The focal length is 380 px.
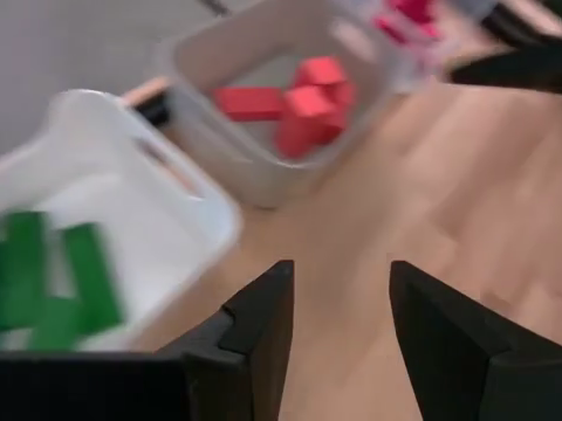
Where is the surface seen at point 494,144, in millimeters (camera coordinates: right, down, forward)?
(262, -81, 443)

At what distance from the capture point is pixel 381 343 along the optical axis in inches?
11.63

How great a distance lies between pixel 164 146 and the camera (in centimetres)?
24.6

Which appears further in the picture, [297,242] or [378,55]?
[378,55]

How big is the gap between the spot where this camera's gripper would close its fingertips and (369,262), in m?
0.23

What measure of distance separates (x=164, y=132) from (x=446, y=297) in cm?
30.6

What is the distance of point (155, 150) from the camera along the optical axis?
26.1 cm

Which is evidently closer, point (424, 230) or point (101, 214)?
point (101, 214)

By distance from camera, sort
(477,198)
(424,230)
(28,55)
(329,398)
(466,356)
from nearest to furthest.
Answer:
1. (466,356)
2. (329,398)
3. (424,230)
4. (477,198)
5. (28,55)

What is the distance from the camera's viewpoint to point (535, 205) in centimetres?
41.1

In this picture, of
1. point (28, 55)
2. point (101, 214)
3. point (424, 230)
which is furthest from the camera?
point (28, 55)

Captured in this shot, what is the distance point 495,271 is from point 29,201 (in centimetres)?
39.8

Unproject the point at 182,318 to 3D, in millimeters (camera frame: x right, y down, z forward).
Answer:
(-69, 76, 272)

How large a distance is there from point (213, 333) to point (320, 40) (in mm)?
385

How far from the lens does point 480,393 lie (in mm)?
60

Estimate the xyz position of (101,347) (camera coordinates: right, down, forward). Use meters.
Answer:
(-0.113, 0.087, 0.248)

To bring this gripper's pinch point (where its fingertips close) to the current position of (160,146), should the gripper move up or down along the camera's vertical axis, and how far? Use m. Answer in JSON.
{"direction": "up", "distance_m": 0.060}

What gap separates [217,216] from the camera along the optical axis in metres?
0.25

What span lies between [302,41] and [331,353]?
312mm

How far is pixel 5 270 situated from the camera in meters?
0.25

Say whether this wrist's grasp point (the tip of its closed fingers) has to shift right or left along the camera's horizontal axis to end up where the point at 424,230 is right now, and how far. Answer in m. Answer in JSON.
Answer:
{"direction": "right", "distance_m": 0.119}

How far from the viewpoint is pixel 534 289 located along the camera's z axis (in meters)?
0.36

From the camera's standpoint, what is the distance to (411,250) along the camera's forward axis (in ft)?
1.12

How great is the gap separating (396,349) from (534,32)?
0.56m

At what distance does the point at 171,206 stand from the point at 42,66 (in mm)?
1322

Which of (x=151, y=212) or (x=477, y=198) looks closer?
(x=151, y=212)

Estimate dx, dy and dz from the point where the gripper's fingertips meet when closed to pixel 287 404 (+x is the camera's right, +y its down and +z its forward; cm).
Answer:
(-1.5, 11.4, 15.2)
